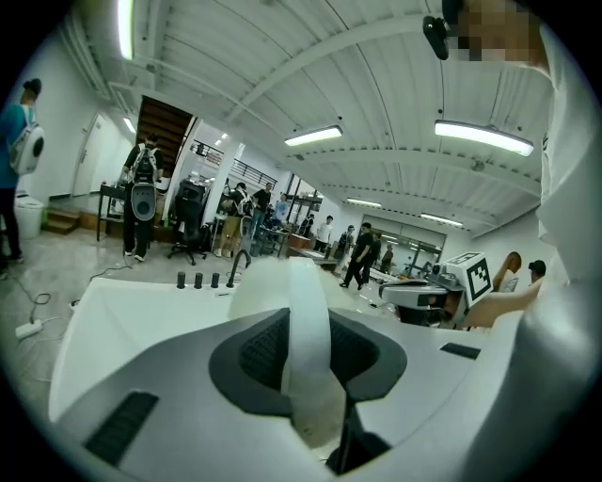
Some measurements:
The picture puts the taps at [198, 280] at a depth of 2.2 feet.
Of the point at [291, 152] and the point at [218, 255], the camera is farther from the point at [291, 152].
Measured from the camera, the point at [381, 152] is 7.0 feet away.
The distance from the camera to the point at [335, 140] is 7.8 feet.
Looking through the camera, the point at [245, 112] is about 6.9 feet away.
